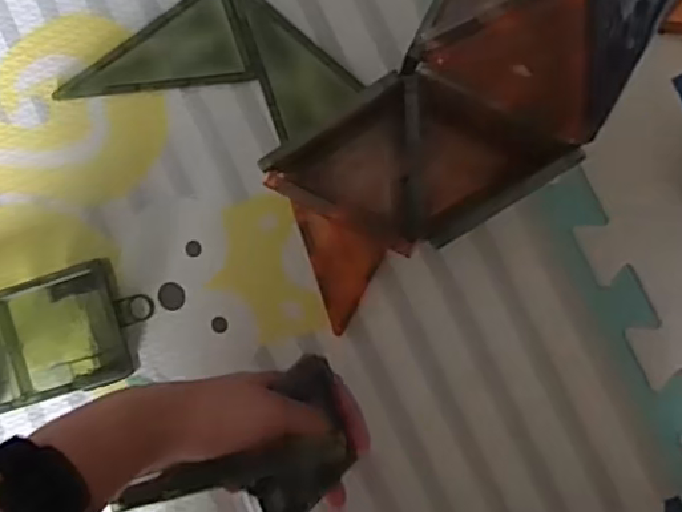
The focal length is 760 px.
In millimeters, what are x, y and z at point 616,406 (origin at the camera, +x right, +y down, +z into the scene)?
(168, 92, 500)

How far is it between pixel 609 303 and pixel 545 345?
1.82 inches

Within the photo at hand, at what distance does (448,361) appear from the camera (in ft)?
1.637

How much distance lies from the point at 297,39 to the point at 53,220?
20.4cm

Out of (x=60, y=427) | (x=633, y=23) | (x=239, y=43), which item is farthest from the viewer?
(x=239, y=43)

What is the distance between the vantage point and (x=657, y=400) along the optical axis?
498mm

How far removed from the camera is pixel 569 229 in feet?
1.608

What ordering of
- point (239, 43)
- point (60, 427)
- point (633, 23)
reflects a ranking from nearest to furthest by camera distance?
point (633, 23) → point (60, 427) → point (239, 43)

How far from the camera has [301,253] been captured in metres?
0.489

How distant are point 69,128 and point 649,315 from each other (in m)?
0.390

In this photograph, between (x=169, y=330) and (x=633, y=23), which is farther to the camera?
(x=169, y=330)

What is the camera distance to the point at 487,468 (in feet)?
1.646

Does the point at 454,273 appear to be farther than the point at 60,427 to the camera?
Yes

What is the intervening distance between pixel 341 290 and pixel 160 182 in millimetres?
140

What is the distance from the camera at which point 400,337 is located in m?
0.497

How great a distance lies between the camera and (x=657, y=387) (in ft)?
1.631

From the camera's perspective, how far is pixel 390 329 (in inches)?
19.56

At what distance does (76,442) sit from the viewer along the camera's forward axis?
0.357 metres

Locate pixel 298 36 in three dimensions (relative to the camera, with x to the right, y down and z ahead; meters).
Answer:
(-0.028, -0.143, 0.485)

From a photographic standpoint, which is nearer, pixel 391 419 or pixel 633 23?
pixel 633 23

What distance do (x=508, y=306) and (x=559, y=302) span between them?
1.20 inches

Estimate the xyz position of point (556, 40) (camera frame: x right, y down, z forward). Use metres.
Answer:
(0.083, -0.084, 0.303)

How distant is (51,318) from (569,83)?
0.338 meters
